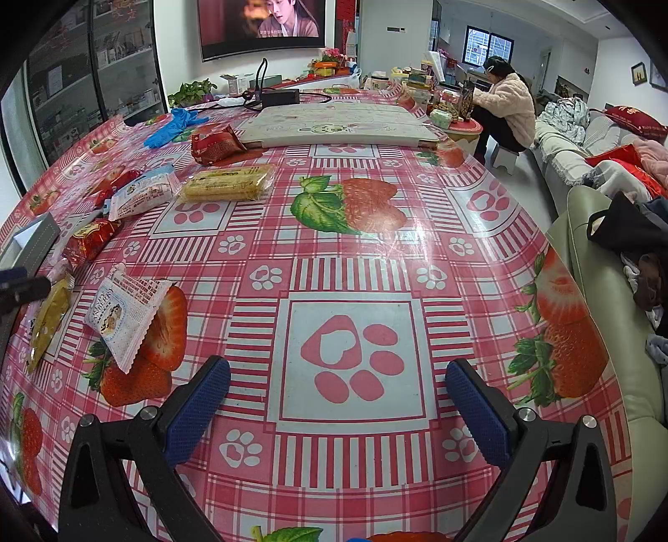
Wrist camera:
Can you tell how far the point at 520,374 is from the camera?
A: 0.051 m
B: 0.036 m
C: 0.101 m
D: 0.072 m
C
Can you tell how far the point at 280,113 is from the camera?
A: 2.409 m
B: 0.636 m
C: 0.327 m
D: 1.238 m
C
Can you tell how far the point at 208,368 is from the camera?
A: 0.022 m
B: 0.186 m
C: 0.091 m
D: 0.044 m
C
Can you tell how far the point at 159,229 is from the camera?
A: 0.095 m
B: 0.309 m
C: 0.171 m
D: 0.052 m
C
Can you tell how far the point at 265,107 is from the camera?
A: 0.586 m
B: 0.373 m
B
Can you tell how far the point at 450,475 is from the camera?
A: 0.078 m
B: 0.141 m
A
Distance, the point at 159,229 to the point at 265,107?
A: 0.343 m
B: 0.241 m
A
